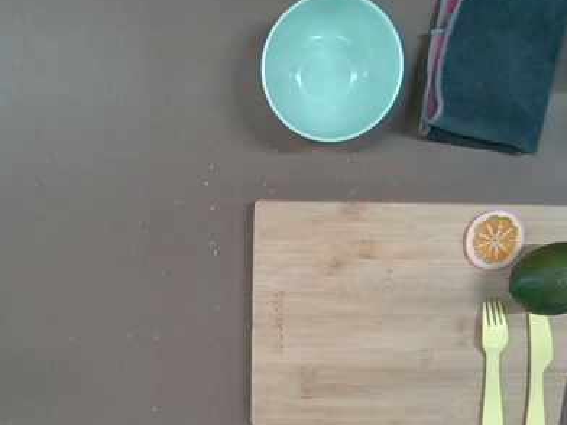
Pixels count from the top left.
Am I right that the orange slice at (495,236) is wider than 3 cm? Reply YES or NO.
YES.
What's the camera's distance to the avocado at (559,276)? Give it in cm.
49
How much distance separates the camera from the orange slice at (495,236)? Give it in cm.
54
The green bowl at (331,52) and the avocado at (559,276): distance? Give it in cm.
28
